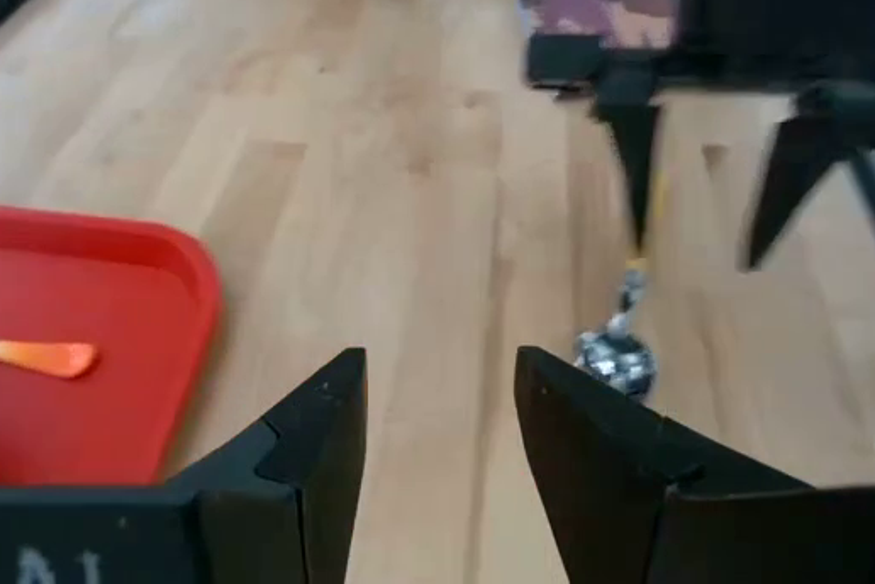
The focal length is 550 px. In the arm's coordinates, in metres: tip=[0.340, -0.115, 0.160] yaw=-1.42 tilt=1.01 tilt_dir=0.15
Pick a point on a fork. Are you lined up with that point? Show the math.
Fork: pixel (60, 360)
Spot straight below the gripper: (409, 565)
Offset right in the picture ≈ -0.197 m
Offset up in the picture ≈ 0.106 m
Picture right, in the arm's axes = (cos(yaw), sin(yaw)) = (cos(-1.42), sin(-1.42)) = (0.150, -0.989)
Picture up, in the arm's axes = (-sin(yaw), cos(yaw)) = (0.989, 0.150)
Move = offset right × picture right + offset up × picture up = -0.197 × (0.150, -0.989) + 0.106 × (0.989, 0.150) = (0.075, 0.211) m
Goal = tip + move = (0.340, -0.115) + (0.075, 0.211) = (0.415, 0.096) m
Distance to move = √(0.075² + 0.211²) = 0.224 m
Lined up (within 0.02 m)? 0.224 ≥ 0.02, so no
